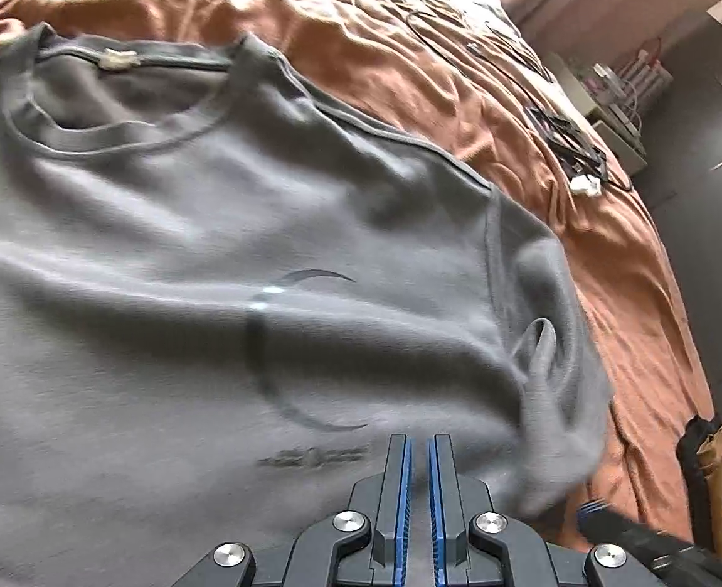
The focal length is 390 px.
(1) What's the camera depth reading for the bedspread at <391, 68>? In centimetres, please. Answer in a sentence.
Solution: It's roughly 28.1 centimeters from the lens.
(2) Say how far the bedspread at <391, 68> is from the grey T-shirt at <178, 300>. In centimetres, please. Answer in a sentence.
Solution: It comes to 24.7 centimeters.
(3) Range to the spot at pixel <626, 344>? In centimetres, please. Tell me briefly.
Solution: 30.8 centimeters, roughly.
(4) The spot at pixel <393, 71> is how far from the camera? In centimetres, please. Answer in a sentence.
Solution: It's roughly 28.0 centimeters from the lens.
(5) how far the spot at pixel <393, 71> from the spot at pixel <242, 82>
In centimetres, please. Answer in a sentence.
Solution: My estimate is 13.0 centimeters.
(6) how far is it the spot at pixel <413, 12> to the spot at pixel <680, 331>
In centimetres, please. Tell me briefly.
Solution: roughly 55.1 centimeters
